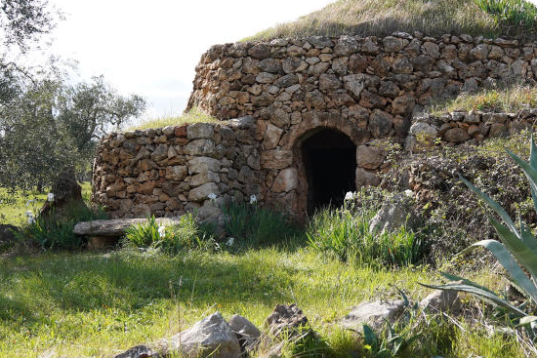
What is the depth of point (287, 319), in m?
3.875
